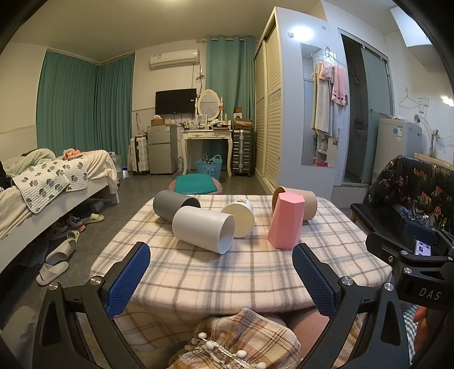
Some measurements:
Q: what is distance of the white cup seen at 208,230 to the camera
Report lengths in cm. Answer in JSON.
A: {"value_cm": 27.3}
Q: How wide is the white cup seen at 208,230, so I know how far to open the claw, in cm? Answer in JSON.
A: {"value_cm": 6.4}
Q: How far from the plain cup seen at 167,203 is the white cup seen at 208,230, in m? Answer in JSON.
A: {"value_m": 0.139}
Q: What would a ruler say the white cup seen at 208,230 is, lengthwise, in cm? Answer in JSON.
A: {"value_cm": 11.5}
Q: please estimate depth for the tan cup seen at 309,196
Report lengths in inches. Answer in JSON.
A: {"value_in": 14.4}
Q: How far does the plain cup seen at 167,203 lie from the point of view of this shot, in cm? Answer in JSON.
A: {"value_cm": 36.7}
